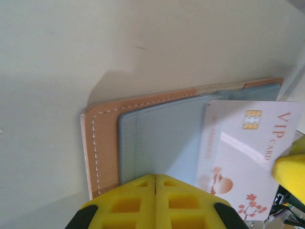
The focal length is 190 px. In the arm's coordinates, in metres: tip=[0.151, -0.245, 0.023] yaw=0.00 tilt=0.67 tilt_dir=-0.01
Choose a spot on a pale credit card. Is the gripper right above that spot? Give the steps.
Pale credit card: at (243, 148)
Going straight down, the gripper lands at: (146, 175)
Offset right in the picture ≈ 0.056 m
Offset up in the picture ≈ 0.004 m
Picture right, in the arm's axes = (cos(yaw), sin(yaw)) = (cos(0.00), sin(0.00)) = (1.000, 0.000)
Picture up, in the arm's axes = (-sin(yaw), cos(yaw)) = (0.000, 1.000)
Move = offset right · picture right + offset up · picture up = 0.056 · (1.000, 0.000) + 0.004 · (0.000, 1.000) = (0.056, 0.004) m
Target = tip + move = (0.151, -0.245) + (0.056, 0.004) = (0.207, -0.241) m
Length of the move = √(0.056² + 0.004²) = 0.056 m
Lined up (within 0.02 m)? 0.056 ≥ 0.02, so no
